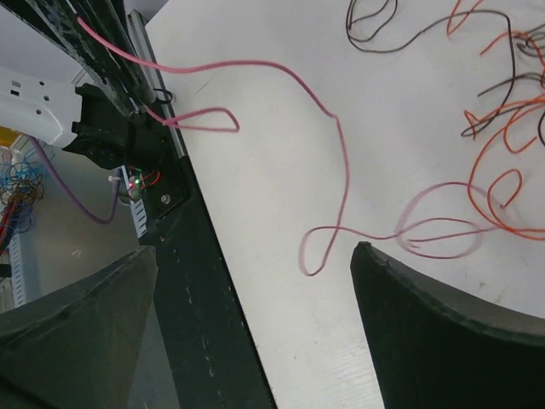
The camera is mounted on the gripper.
Question: Please tell me the depth of the point at x=20, y=139 as seen from the camera.
Answer: 0.813 meters

Question: Please tell me the depth of the point at x=84, y=90 as seen from the camera.
Answer: 0.441 meters

Question: Please tell me the depth of the point at x=490, y=206 as seen from the camera.
Answer: 0.315 meters

Question: Please tell me the depth of the point at x=479, y=53 as seen from the camera.
Answer: 0.343 meters

